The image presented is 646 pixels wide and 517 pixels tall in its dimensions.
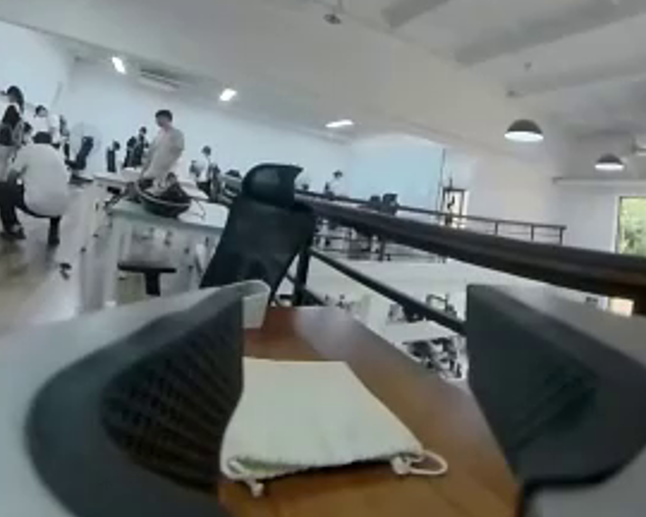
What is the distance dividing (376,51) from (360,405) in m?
5.053

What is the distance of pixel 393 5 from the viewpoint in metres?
4.002

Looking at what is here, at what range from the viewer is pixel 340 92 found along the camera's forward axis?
452.3 cm

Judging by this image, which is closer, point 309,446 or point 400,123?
point 309,446

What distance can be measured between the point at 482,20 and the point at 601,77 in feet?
7.357

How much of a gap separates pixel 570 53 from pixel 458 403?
18.261 ft

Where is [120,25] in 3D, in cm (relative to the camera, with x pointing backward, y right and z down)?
(-327.2, -244.0, -245.9)

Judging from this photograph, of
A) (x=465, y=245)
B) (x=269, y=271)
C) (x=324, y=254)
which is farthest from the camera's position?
(x=324, y=254)

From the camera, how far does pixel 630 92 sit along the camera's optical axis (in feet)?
14.408

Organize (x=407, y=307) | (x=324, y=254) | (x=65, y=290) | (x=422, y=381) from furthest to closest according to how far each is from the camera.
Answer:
(x=65, y=290), (x=324, y=254), (x=407, y=307), (x=422, y=381)

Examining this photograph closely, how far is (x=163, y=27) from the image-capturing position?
11.332 ft

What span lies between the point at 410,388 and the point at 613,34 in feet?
17.233

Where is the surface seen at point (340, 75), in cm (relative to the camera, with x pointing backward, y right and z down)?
(-444.2, 22.3, -244.8)

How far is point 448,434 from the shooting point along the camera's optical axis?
0.545 meters

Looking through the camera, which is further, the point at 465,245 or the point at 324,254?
the point at 324,254

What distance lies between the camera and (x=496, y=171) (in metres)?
6.014

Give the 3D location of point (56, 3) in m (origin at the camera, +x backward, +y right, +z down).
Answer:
(-2.905, -3.181, -2.549)

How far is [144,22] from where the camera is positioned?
11.018ft

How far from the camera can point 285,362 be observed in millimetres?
705

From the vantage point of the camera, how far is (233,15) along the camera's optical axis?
3675 millimetres

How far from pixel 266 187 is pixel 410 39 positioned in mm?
4431

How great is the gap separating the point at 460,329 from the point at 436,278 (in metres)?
5.167

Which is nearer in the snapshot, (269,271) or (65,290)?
(269,271)
